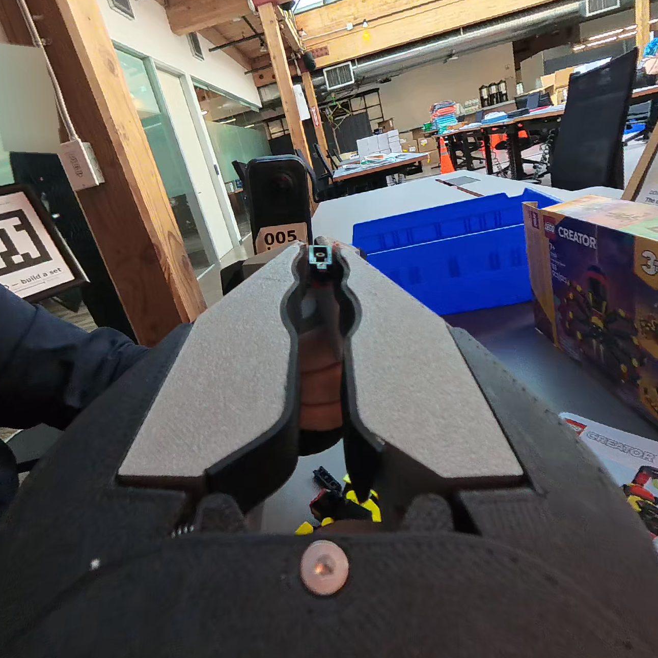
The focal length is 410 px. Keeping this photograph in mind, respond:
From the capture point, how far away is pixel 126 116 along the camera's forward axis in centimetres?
105.9

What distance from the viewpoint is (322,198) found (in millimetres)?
3864

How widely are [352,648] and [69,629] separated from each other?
0.031 meters

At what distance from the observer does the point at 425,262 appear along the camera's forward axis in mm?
490

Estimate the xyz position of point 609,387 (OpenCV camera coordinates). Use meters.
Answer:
(0.223, 0.044, 0.336)

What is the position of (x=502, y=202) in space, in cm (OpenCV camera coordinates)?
(27.4, -20.3, 63.4)

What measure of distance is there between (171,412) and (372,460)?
0.120 feet

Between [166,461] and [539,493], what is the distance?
58mm

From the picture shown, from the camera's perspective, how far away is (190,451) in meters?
0.070

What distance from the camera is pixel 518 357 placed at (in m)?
0.411

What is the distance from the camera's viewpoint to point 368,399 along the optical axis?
0.260ft

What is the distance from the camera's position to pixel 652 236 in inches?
9.50

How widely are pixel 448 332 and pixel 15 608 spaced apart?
0.278 ft

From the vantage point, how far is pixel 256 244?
295mm

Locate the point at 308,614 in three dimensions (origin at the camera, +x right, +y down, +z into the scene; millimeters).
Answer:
(-2, 31, 50)

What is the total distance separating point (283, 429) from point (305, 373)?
6.75 inches

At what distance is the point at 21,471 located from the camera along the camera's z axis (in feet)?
1.838

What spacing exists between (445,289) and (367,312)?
0.432 m
